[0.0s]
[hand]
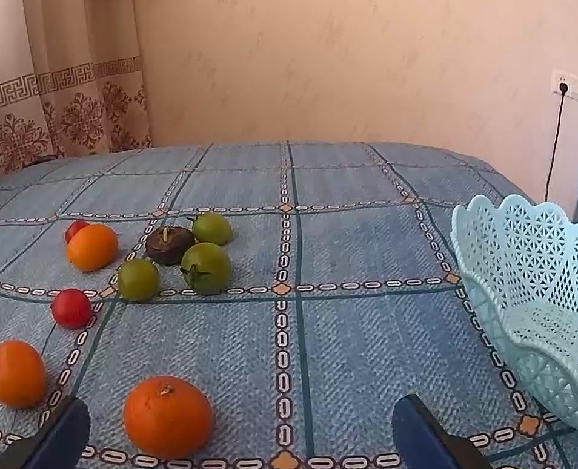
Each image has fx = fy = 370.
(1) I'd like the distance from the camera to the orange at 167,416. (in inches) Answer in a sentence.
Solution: The orange at 167,416 has a depth from the camera of 5.0 inches.
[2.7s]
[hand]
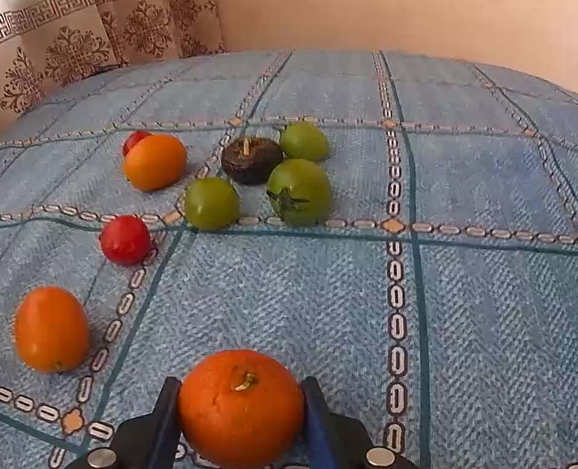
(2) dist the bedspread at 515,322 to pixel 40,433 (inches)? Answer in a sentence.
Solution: The direct distance between the bedspread at 515,322 and pixel 40,433 works out to 8.4 inches.
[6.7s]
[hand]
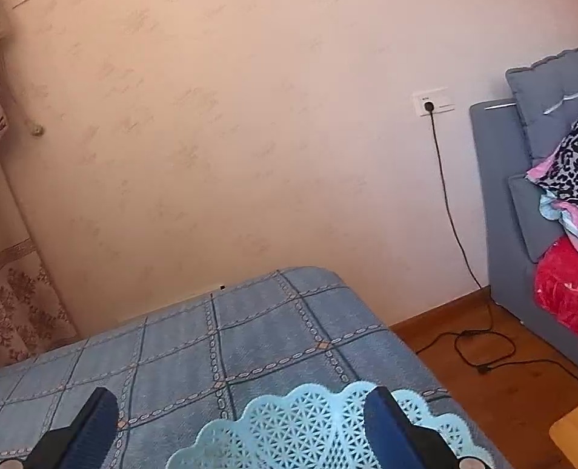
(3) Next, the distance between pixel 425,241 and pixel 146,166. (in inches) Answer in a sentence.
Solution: The distance from pixel 425,241 to pixel 146,166 is 41.9 inches.
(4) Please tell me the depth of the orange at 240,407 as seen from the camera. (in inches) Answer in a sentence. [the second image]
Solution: The range from the camera to the orange at 240,407 is 3.4 inches.
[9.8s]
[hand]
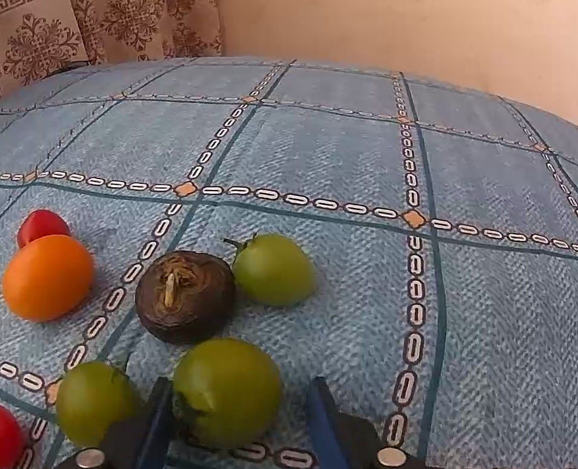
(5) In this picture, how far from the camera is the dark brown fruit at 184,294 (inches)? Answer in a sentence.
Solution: Seen from the camera, the dark brown fruit at 184,294 lies at a depth of 5.0 inches.
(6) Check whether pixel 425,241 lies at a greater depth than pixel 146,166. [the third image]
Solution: Yes.
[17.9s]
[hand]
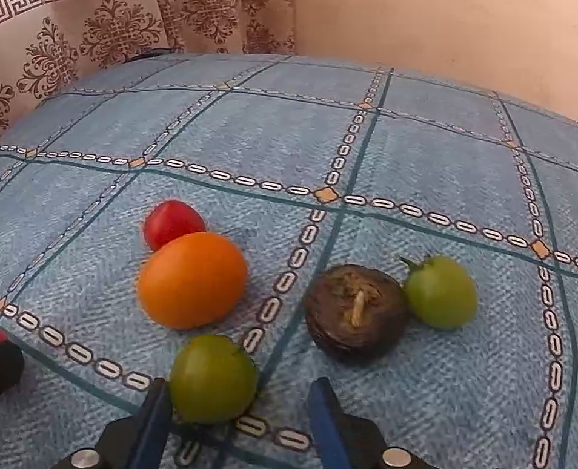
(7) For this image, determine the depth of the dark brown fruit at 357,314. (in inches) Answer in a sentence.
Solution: From where the picture was taken, the dark brown fruit at 357,314 is about 4.7 inches away.
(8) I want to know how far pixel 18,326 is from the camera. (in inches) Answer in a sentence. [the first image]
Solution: From the lens, pixel 18,326 is about 8.0 inches away.
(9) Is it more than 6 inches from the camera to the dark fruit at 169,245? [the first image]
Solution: Yes.
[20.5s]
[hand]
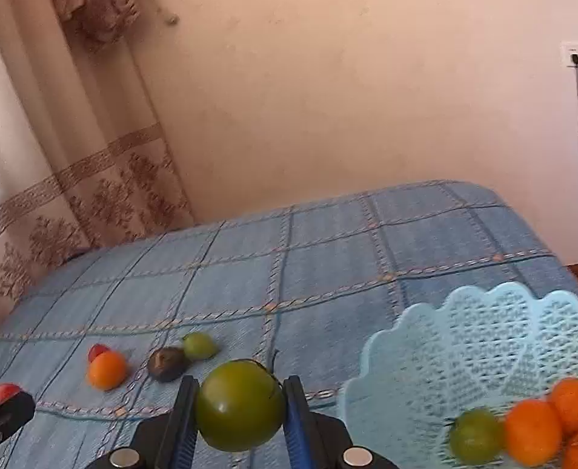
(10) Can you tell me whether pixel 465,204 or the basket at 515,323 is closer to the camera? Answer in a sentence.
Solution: Between the basket at 515,323 and pixel 465,204, the nearer to the camera turns out to be the basket at 515,323.
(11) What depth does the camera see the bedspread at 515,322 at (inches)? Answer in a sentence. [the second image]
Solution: The distance between the lens and the bedspread at 515,322 is 5.5 inches.
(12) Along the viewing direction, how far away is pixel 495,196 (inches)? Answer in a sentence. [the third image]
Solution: The distance from the camera to pixel 495,196 is 52.8 inches.
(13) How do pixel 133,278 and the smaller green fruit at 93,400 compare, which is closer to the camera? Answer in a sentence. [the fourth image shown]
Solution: Comparing pixel 133,278 with the smaller green fruit at 93,400, the nearer to the camera is the smaller green fruit at 93,400.
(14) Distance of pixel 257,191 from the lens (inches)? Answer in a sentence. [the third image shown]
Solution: Pixel 257,191 appears at a camera distance of 48.8 inches.
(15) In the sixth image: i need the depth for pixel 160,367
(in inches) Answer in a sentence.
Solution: Along the camera's viewing axis, pixel 160,367 is 12.1 inches out.
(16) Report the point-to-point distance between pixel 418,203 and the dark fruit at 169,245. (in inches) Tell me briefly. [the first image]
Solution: Straight-line distance, pixel 418,203 to the dark fruit at 169,245: 9.5 inches.
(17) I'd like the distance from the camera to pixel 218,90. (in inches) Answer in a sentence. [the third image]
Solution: The distance from the camera to pixel 218,90 comes out to 44.7 inches.
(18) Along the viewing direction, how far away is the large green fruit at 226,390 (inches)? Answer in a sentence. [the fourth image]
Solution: Looking through the camera, the large green fruit at 226,390 is about 3.8 inches away.
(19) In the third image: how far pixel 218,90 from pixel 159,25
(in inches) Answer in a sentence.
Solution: Measured point to point, pixel 218,90 and pixel 159,25 are 12.1 inches apart.
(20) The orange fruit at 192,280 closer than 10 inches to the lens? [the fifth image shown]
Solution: Yes.
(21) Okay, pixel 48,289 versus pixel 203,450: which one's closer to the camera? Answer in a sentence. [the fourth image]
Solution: Between pixel 203,450 and pixel 48,289, the nearer to the camera turns out to be pixel 203,450.
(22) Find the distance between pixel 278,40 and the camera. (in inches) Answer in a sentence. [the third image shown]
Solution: From the look of it, pixel 278,40 is 44.7 inches from the camera.
